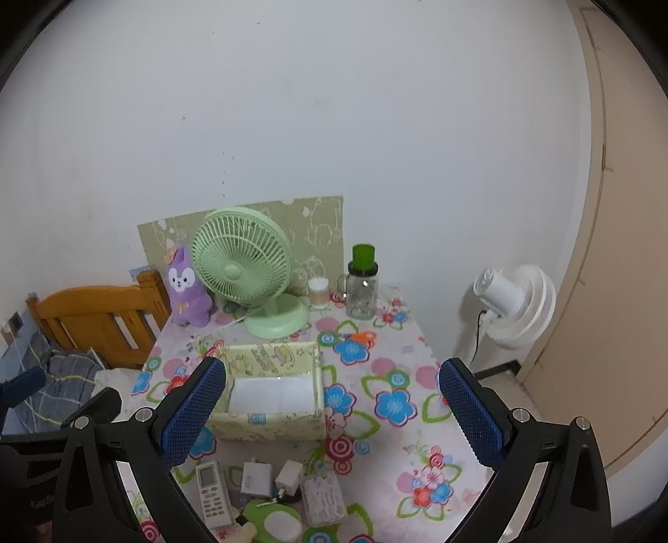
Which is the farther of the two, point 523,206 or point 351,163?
point 523,206

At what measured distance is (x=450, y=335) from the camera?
0.964 meters

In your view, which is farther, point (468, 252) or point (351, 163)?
point (468, 252)

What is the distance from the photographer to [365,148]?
57.1 centimetres

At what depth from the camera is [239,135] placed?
0.512 m

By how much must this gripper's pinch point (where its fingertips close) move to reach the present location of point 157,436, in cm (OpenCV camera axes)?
(-5.6, 1.1, -7.3)

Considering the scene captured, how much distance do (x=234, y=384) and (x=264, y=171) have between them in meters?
0.494

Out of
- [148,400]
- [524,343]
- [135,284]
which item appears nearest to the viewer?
[148,400]

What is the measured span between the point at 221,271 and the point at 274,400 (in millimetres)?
267

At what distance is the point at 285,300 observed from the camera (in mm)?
703

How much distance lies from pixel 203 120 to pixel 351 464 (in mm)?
783

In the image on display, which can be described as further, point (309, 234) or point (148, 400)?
point (309, 234)

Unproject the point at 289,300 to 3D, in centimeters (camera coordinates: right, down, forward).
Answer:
(-11.8, 3.9, 70.4)

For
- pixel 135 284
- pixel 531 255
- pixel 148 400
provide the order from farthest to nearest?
pixel 531 255, pixel 135 284, pixel 148 400

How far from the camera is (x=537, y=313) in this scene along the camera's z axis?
1.827 ft

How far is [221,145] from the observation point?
518 mm

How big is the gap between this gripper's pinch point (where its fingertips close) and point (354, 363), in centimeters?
42.9

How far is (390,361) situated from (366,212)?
15.11 inches

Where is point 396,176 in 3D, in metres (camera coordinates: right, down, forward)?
(0.170, -0.288, 0.619)

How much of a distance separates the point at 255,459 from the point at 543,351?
1.405m

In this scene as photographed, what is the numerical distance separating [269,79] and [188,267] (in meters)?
0.520

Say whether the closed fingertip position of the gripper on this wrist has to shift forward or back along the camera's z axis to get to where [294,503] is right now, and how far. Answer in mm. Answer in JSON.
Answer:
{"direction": "forward", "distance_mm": 154}

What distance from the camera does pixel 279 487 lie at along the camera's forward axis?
29.0cm

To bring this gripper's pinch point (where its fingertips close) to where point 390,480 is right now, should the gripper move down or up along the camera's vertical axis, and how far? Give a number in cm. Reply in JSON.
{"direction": "down", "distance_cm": 26.9}

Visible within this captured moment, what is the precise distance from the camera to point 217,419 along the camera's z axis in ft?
1.053

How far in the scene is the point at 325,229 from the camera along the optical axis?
2.212 ft

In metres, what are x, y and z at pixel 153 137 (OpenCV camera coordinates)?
(-0.463, -0.385, 0.460)
